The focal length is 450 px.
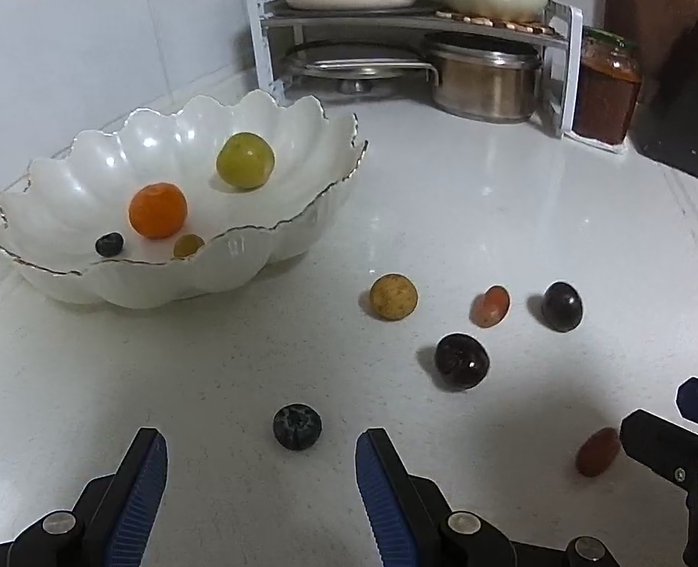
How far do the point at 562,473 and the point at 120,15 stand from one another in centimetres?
53.3

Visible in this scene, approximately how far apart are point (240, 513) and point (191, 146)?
13.63 inches

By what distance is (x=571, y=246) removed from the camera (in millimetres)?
326

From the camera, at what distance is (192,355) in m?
0.241

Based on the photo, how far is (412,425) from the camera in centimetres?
20.8

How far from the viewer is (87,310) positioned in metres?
0.270

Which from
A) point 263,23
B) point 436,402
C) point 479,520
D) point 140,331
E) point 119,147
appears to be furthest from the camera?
point 263,23

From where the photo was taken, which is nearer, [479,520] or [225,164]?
[479,520]

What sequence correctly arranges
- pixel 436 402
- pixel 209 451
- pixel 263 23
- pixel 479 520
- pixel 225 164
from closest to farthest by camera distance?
1. pixel 479 520
2. pixel 209 451
3. pixel 436 402
4. pixel 225 164
5. pixel 263 23

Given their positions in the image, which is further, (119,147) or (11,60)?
(119,147)

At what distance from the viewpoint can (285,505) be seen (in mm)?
175

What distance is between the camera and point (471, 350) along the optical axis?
0.710 ft

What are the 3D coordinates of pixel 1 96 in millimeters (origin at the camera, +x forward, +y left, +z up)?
(271, 282, 171)

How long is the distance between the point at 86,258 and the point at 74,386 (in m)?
0.117

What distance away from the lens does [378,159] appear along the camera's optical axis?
0.438 metres

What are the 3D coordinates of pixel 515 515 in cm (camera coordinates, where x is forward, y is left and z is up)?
(17.0, -7.9, -9.9)

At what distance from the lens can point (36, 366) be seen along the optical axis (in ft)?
0.753

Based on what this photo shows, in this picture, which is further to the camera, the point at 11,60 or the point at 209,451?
the point at 11,60

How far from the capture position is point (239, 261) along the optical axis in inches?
9.07

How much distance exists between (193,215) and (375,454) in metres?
0.291

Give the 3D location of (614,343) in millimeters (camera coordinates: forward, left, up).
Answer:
(249, -173, -33)

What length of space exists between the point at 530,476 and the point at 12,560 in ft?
0.665

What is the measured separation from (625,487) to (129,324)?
30.3 cm
